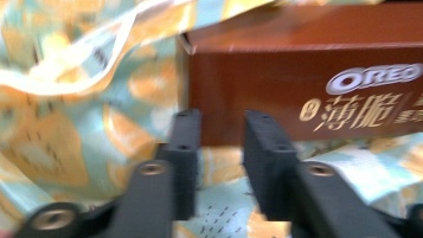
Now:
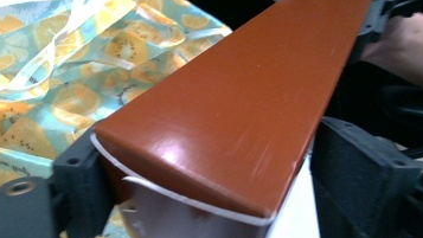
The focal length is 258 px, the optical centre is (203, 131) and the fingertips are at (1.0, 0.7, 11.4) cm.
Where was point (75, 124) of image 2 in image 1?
[128, 152]
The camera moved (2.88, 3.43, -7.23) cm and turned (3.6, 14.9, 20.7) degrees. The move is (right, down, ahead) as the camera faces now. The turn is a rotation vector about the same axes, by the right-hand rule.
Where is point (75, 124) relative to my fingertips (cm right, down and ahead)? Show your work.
Match in image 1: (128, 152)
Lens distortion: small
With the camera's turn undone = (128, 152) rotated by (-3.6, -14.9, -20.7) degrees = (65, 213)
Disparity in y = 213 - 124 = 89 px
Pixels from centre = 213 - 131 = 82 px
Depth = (focal length · move down - pixels from centre · move ahead) / disparity = (258 · 3.43 - 82 · (-7.23)) / 89 = (884.94 - (-592.86)) / 89 = 1477.8 / 89 = 16.6 cm
Right of the camera = (x - centre x) · depth / focal length = (75 - 203) · 16.6 / 258 = -8.2 cm
Down from the camera = (y - centre y) · depth / focal length = (124 - 131) · 16.6 / 258 = -0.5 cm
From the fingertips = (right, down, depth) - fingertips = (-8.2, -0.5, 16.6) - (1.0, 0.7, 11.4) = (-9.2, -1.2, 5.2) cm
Would closing now pinch that exact spot? no
